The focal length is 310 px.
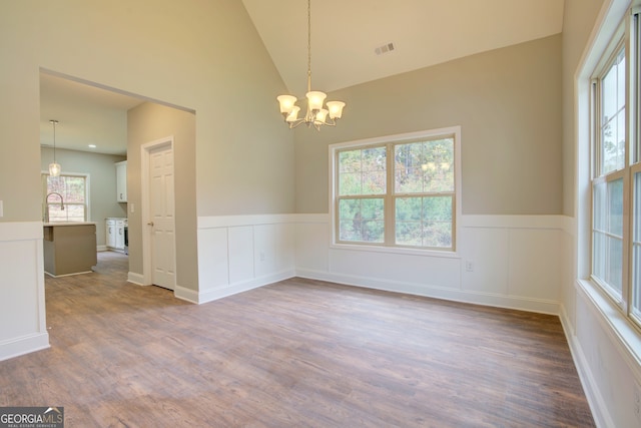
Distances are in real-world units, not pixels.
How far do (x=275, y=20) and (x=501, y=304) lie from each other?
4.67 m

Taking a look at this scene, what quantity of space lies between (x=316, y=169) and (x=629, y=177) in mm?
3887

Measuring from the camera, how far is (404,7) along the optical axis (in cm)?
361

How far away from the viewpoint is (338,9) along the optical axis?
12.7ft

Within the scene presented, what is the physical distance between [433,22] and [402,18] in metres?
0.37

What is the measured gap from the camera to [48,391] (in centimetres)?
204

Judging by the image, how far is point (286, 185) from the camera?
5.18 m

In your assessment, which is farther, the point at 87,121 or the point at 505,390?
the point at 87,121

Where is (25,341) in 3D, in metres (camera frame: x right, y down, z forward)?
(-2.42, 1.04, 2.55)

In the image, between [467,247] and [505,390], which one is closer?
[505,390]

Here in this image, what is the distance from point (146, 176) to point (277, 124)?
2.17 metres

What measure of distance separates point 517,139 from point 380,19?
2.17 m

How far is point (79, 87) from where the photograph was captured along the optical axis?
13.8ft

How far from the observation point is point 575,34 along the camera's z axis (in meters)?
2.52

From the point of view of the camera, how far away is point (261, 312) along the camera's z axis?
354 centimetres

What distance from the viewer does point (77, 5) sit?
2797mm

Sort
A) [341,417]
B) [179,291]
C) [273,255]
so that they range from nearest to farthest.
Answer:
[341,417] < [179,291] < [273,255]

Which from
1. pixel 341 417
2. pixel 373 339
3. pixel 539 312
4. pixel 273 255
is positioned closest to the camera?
pixel 341 417

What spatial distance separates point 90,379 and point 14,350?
2.97ft

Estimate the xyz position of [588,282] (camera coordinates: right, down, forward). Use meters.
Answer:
(1.98, 0.50, 2.29)

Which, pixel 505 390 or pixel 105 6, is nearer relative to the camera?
pixel 505 390

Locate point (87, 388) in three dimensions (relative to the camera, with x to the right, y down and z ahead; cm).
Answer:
(-155, 116, 207)

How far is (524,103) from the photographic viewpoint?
11.2 ft
